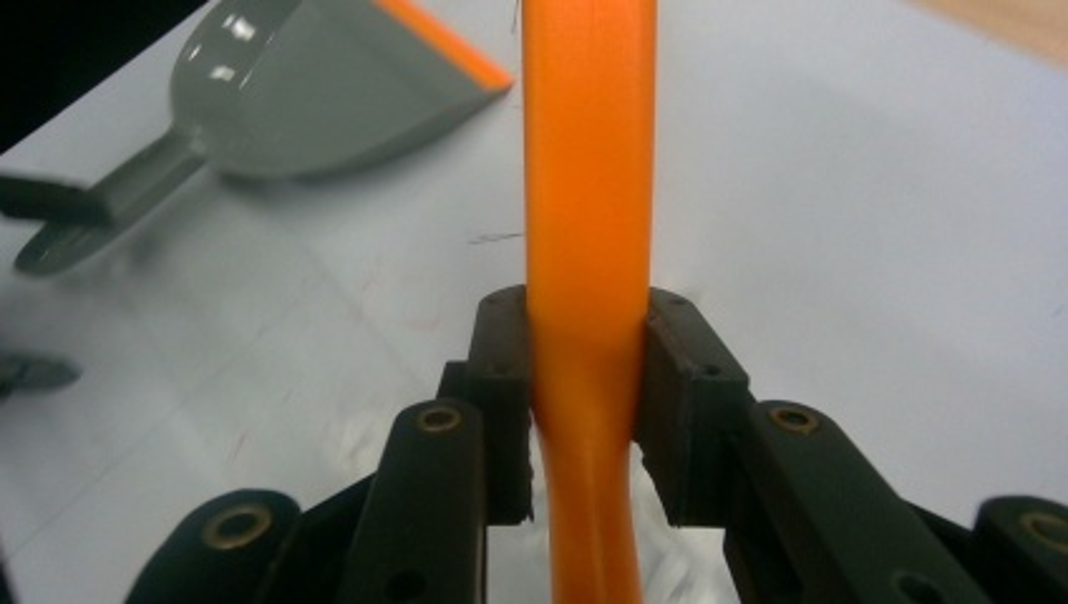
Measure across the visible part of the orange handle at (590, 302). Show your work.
Real size ≈ 1.9 cm
Edges: (530, 302), (646, 302)
Apparent size = 646 - 530 = 116 px
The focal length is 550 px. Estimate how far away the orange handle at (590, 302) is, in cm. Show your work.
Depth = focal length * real size / apparent size = 550 * 1.9 / 116 = 9.0 cm
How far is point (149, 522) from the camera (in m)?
0.25
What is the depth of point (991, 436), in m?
0.20
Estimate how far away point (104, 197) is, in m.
0.26
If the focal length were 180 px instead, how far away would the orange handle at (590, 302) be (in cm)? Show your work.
Depth = focal length * real size / apparent size = 180 * 1.9 / 116 = 2.9 cm
